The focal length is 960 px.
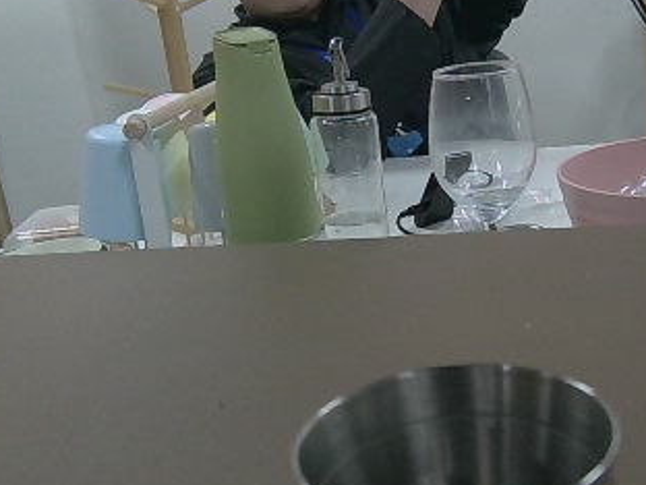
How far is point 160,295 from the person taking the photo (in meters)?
0.58

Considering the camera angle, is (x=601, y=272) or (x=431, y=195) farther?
(x=431, y=195)

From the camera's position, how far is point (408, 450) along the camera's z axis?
0.522 ft

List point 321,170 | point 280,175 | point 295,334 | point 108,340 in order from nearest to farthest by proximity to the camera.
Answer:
point 295,334, point 108,340, point 280,175, point 321,170

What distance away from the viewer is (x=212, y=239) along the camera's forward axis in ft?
2.59

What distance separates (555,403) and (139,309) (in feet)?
1.42

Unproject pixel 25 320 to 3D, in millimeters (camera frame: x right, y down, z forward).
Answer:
(-168, 44, 573)

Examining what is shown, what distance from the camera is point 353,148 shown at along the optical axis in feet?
2.75

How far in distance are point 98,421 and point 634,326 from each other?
245 mm

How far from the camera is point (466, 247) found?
1.906 ft

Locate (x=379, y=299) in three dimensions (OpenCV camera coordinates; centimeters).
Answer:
(3.1, 3.1, 52.0)

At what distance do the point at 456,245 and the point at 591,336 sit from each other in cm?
16.3

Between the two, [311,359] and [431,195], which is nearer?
[311,359]

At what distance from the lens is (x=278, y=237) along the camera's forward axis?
2.304 feet

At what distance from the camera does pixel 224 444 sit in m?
0.39

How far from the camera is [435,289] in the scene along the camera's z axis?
0.53 meters

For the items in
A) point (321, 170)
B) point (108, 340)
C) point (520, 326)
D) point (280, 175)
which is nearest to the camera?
point (520, 326)

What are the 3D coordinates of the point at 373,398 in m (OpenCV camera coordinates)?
(0.008, 0.025, 0.156)

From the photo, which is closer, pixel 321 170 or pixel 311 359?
pixel 311 359

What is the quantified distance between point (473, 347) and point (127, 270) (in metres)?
0.28

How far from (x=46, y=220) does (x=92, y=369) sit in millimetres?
524

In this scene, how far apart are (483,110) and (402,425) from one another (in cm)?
50.8

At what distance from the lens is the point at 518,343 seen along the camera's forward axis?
17.40 inches
